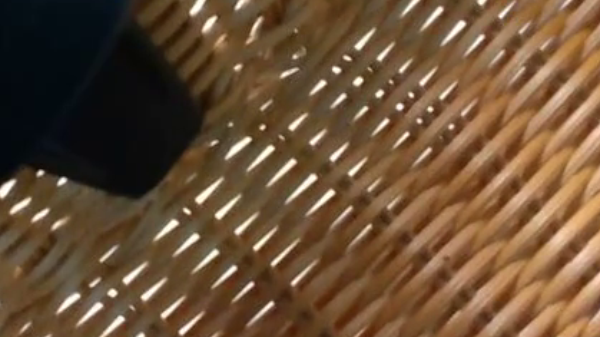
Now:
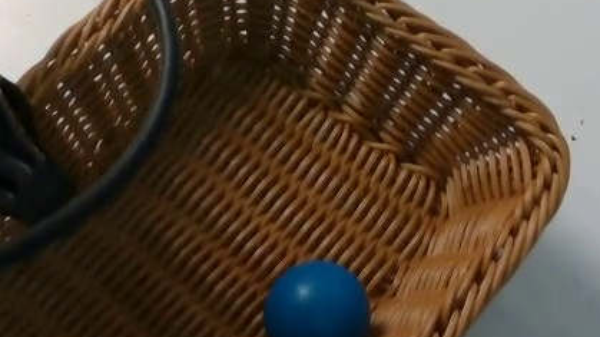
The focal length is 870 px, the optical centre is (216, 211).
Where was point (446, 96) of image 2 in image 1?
out of view
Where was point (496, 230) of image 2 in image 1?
out of view
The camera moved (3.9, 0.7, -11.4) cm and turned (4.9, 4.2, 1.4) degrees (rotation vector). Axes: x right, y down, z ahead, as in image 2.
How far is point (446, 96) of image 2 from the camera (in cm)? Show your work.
Same point in image 1: out of view, so can't triangulate
Estimated depth ≈ 36.8 cm
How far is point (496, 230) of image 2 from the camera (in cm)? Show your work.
Same point in image 1: out of view, so can't triangulate
Estimated depth ≈ 34.0 cm
